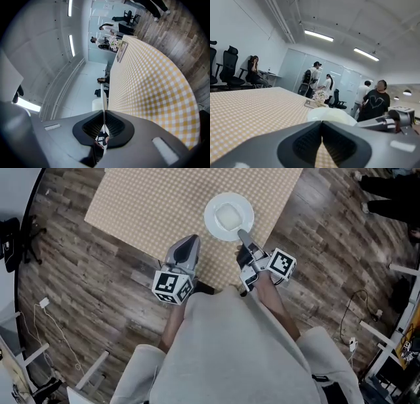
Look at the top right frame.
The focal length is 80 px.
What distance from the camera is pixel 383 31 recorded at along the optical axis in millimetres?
1915

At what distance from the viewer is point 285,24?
89.39 inches

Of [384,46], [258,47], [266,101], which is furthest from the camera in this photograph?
[384,46]

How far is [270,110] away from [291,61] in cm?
362.4

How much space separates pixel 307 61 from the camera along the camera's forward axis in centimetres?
370.3

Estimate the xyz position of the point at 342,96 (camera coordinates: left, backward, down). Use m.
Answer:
(-1.376, -3.694, 0.634)

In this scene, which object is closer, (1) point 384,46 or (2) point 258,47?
(2) point 258,47

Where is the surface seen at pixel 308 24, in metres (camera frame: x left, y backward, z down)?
(0.307, -2.962, -2.682)

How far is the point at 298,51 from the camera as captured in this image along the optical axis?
3719 millimetres

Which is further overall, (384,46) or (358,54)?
(358,54)

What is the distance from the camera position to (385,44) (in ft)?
7.996

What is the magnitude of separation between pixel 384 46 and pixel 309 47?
364.3 centimetres

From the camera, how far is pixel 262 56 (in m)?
2.506

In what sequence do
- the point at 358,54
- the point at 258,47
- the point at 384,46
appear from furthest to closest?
the point at 358,54, the point at 384,46, the point at 258,47

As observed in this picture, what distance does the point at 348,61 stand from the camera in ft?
12.178

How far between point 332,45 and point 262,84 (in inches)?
141.21

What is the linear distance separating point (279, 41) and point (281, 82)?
1937 mm

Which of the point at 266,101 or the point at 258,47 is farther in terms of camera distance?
the point at 258,47

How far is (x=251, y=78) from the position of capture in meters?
1.952

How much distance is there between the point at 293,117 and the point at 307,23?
384.1 cm

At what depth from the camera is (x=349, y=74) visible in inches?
146.14

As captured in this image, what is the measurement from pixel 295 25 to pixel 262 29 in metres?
1.512

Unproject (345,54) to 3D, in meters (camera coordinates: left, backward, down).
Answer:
(-1.569, -3.709, -1.573)
